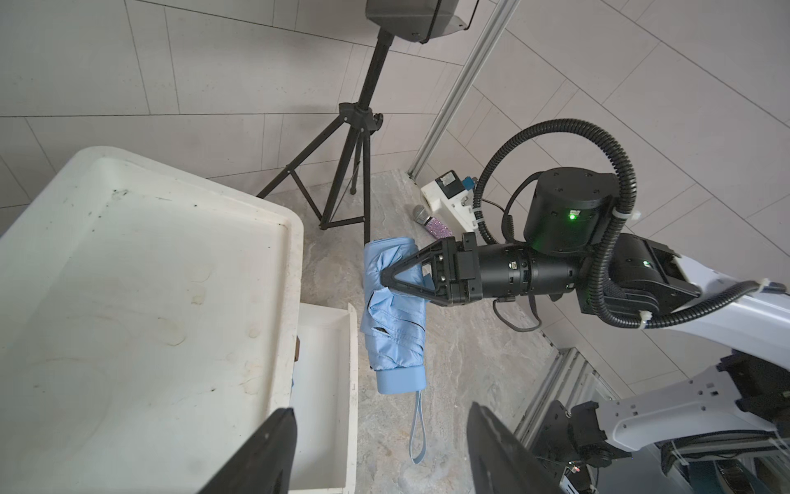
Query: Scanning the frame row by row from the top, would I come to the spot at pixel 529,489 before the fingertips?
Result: No
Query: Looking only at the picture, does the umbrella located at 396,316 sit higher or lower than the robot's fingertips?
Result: Higher
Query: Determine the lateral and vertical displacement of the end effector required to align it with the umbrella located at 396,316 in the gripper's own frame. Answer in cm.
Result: Right 1.4 cm and down 10.7 cm
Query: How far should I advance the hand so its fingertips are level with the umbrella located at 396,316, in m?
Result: Approximately 0.189 m
